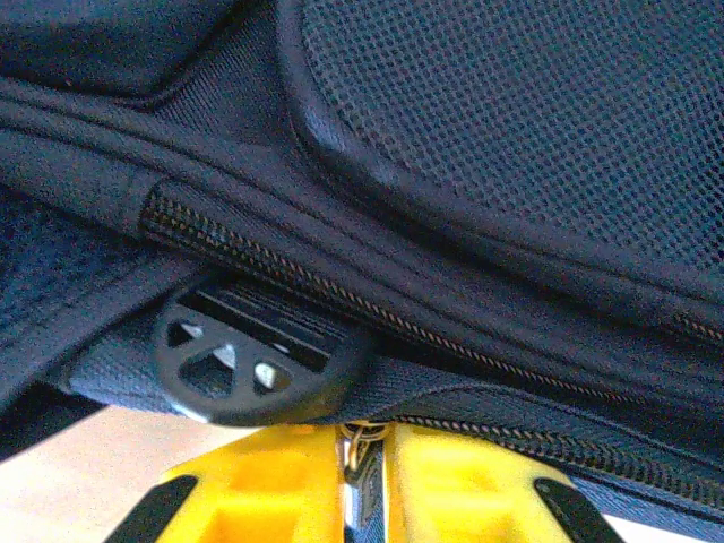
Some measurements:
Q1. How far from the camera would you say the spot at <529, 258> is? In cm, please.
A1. It's 7.7 centimetres away.

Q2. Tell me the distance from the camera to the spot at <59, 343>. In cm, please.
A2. The spot at <59, 343> sits about 7.1 centimetres away.

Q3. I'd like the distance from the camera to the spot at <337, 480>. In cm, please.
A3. The depth is 6.8 centimetres.

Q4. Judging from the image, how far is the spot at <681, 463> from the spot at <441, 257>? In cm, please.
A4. I get 5.7 centimetres.

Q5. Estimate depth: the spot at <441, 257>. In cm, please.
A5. Estimated at 8.2 centimetres.

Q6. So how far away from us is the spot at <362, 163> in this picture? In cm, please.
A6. The camera is 7.9 centimetres from the spot at <362, 163>.

